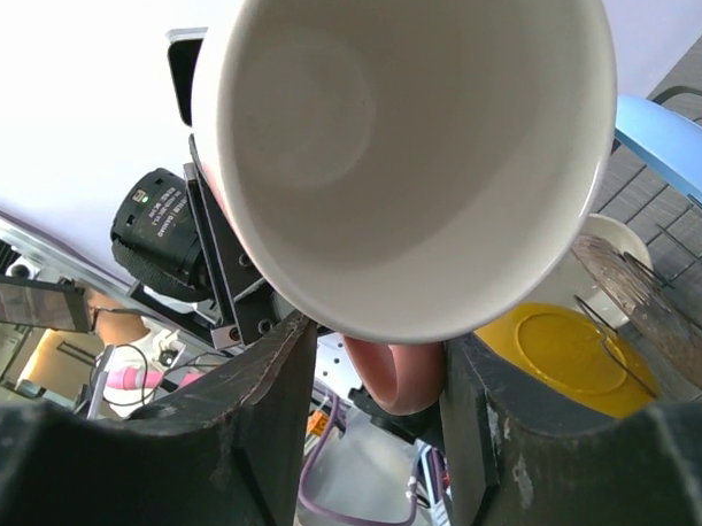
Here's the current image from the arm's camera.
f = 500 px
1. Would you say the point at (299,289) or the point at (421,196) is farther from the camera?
The point at (421,196)
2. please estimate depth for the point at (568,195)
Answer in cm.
10.1cm
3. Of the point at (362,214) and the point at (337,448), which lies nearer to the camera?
The point at (362,214)
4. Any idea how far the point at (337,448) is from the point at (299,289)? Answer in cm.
84.1cm
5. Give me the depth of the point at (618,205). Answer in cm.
56.6cm
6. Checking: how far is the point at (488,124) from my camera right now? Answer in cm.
11.5cm
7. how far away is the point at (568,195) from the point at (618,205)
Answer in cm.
54.2cm
